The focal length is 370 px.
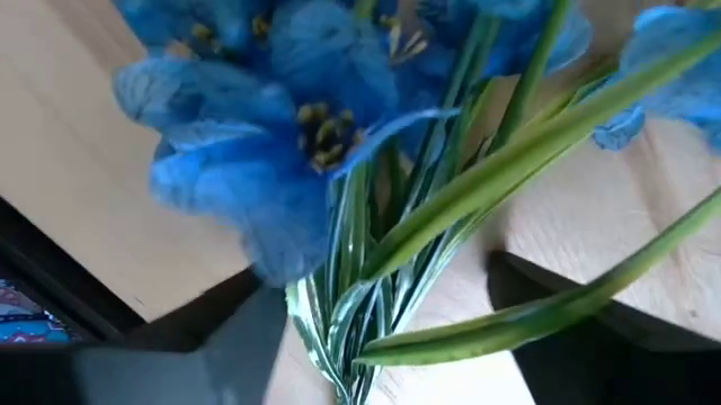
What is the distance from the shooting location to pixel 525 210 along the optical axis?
0.102 meters

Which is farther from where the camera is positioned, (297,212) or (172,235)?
(172,235)

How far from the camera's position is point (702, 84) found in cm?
8.2

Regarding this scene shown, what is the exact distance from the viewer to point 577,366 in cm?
7.6

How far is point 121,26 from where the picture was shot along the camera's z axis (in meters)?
0.091

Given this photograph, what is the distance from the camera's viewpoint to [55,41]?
9.6cm

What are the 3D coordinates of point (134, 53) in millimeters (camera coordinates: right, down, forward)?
(-58, -38, 94)

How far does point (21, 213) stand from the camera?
0.128 metres

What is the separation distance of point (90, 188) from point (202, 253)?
1.63 inches

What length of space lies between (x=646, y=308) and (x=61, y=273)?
17.4 cm

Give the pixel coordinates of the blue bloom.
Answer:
(282,134)

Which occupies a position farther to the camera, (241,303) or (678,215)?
(678,215)

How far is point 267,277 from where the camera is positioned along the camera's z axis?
0.271 ft

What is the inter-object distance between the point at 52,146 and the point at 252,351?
94mm

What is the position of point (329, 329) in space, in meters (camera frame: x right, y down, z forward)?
(-0.008, 0.035, 0.100)

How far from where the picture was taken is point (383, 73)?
0.079 metres

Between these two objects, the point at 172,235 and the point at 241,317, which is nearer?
the point at 241,317

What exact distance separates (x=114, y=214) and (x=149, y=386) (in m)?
0.098
